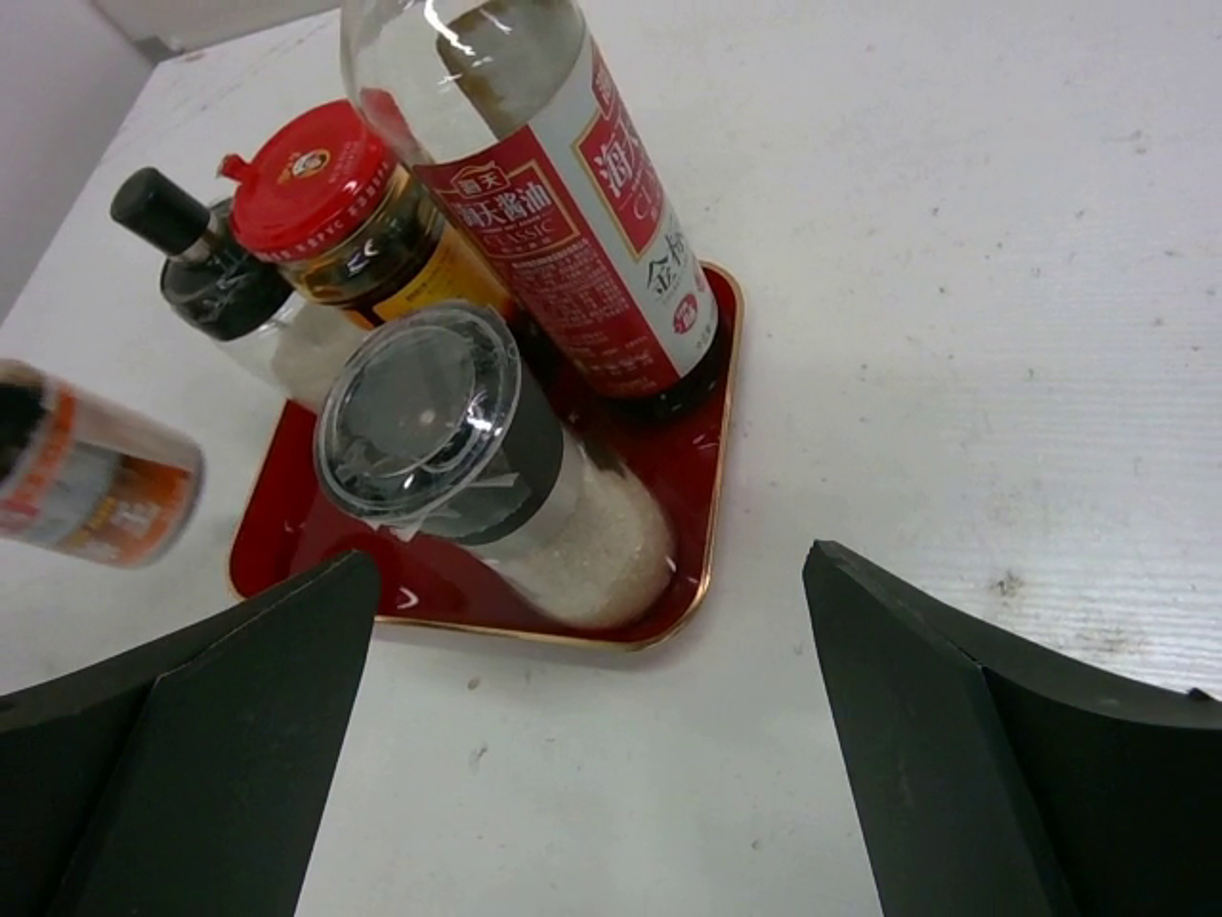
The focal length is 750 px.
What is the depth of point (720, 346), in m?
0.30
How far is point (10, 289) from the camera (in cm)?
65.1
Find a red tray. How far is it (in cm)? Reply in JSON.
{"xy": [434, 587], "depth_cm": 32.6}
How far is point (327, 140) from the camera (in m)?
0.25
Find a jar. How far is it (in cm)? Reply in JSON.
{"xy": [440, 438], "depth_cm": 18.2}
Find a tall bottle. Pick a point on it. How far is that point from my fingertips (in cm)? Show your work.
Where the fingertips would meet: pixel (589, 562), depth ≈ 14.9 cm
Tall bottle: pixel (493, 96), depth ≈ 18.1 cm
Forward = object depth − fingertip depth = 18.1 − 14.9 = 3.2 cm
Right of the fingertips ≈ -2.4 cm
Down from the fingertips ≈ -10.9 cm
Straight-line distance = √(forward² + right² + down²) = √(3.2² + (-2.4)² + (-10.9)²) = 11.6 cm
